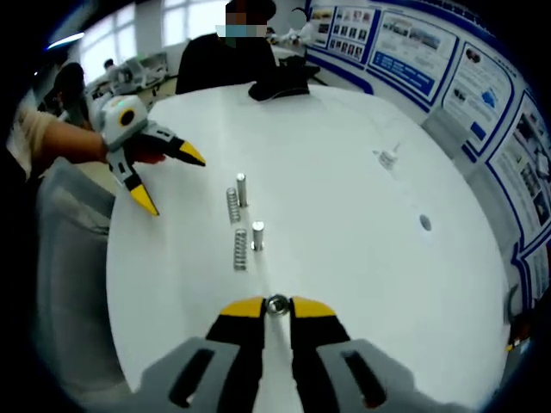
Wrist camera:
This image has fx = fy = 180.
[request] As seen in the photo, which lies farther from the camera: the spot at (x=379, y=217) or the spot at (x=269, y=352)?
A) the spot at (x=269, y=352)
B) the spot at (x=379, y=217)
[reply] B)
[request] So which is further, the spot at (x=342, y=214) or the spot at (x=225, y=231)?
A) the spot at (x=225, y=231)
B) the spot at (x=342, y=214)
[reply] B)
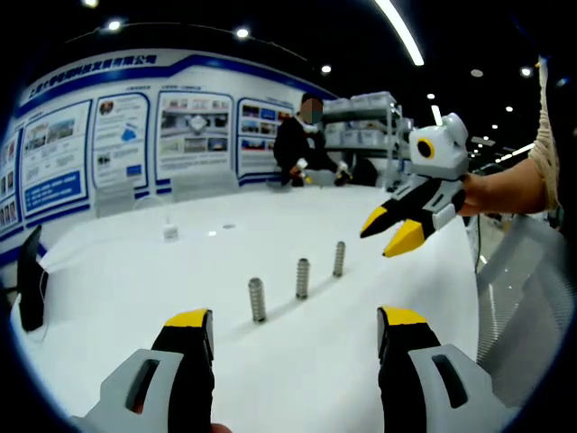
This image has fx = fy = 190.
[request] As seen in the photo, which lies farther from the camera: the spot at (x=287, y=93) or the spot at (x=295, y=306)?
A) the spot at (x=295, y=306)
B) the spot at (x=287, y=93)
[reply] B)
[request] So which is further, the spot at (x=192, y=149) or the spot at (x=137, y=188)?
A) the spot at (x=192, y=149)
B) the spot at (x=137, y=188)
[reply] A)
